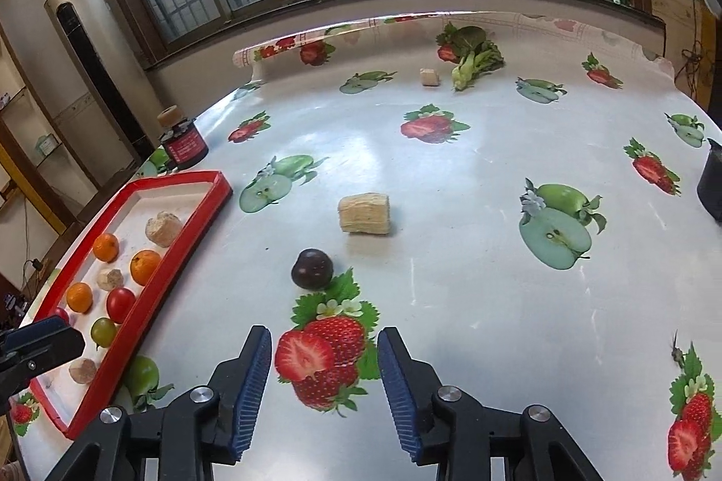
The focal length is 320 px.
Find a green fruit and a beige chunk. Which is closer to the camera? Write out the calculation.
Green fruit: at (552, 235), depth ≈ 18.1 cm
Beige chunk: at (365, 212), depth ≈ 21.7 cm
Depths: 18.1 < 21.7
Answer: green fruit
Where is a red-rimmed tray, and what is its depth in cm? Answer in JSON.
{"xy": [169, 193], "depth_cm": 37.0}
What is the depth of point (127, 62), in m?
1.383
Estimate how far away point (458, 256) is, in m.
0.198
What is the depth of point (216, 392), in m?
0.077
